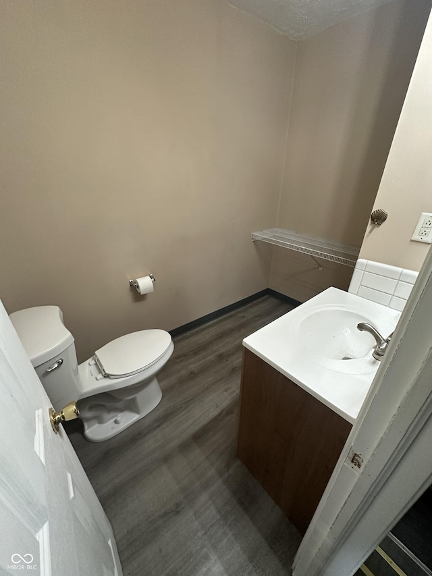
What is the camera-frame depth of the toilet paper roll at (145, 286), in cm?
165.4
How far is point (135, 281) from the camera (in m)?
1.67
